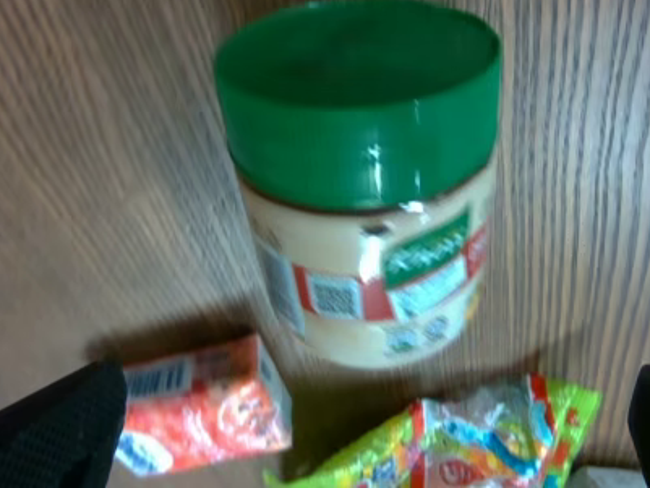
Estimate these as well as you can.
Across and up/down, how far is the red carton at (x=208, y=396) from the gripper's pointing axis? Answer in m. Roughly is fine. The in-plane displacement from the gripper axis to the red carton at (x=208, y=396) amounts to 0.07 m left and 0.08 m down.
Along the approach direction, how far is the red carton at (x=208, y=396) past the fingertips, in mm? That'd be 79 mm.
